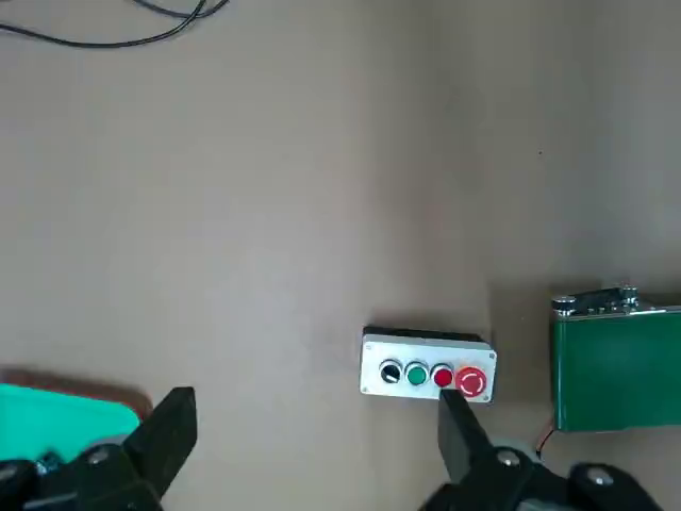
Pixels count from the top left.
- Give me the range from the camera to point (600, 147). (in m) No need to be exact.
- 0.55 m
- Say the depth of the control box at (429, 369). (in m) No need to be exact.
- 0.52 m
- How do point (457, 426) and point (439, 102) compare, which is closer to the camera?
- point (457, 426)
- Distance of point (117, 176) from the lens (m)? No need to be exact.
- 0.57 m
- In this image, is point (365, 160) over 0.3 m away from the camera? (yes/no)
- yes
